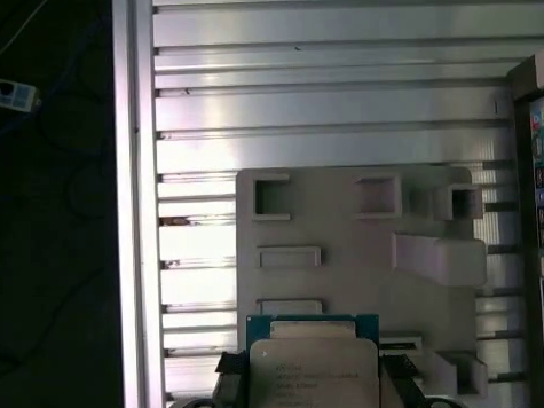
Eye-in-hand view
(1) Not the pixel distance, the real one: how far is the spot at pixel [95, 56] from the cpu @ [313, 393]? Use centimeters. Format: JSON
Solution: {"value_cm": 131}
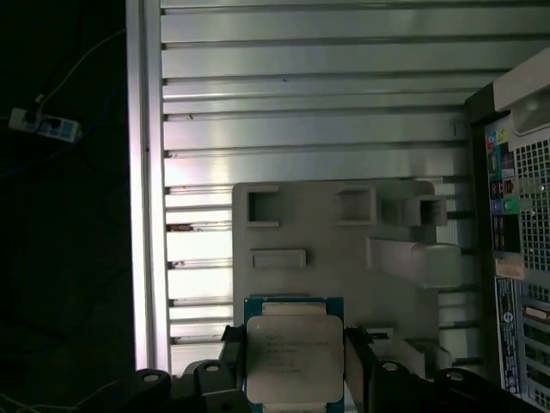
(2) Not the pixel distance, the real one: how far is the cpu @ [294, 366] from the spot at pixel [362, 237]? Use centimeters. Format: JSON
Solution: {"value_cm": 24}
